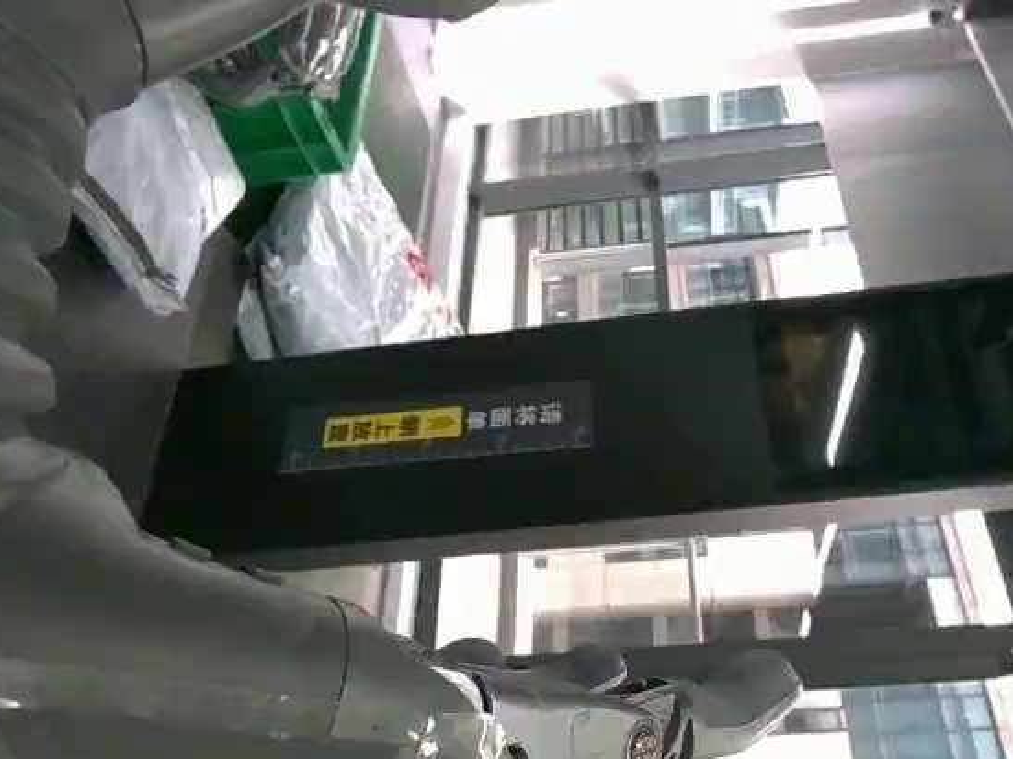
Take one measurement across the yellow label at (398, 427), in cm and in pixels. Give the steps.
Actual size ≈ 9.2 cm
Edge pixels: (323, 433), (462, 422)
Size in the image = sqrt((462 - 323)^2 + (433 - 422)^2) = 139 px
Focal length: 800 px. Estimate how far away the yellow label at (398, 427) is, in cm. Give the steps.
Distance from the camera = focal length * actual size / size in the image = 800 * 9.2 / 139 = 52.9 cm
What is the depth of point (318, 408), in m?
0.522
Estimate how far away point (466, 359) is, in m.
0.523
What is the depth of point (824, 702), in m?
2.711
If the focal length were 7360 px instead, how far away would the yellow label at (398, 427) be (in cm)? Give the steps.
Distance from the camera = focal length * actual size / size in the image = 7360 * 9.2 / 139 = 487.1 cm
